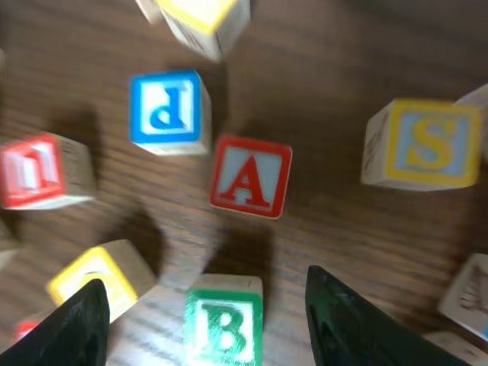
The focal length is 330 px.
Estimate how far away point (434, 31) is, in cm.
15.1
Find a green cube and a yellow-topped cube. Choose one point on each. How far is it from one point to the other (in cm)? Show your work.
Green cube: pixel (223, 324), depth: about 12.8 cm
Yellow-topped cube: pixel (112, 263), depth: about 14.0 cm
Difference across the image: about 5.1 cm
Depth difference = 14.0 - 12.8 = 1.2 cm
Straight-line distance = sqrt(difference across the image^2 + depth difference^2) = sqrt(5.1^2 + 1.2^2) = 5.2 cm
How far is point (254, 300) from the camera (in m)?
0.127
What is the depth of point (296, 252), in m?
0.154
